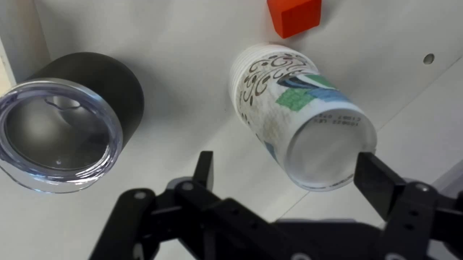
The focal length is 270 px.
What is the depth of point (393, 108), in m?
0.349
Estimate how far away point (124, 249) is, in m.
0.080
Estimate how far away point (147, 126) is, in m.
0.308
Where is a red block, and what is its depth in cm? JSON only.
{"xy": [296, 13], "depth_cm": 24.8}
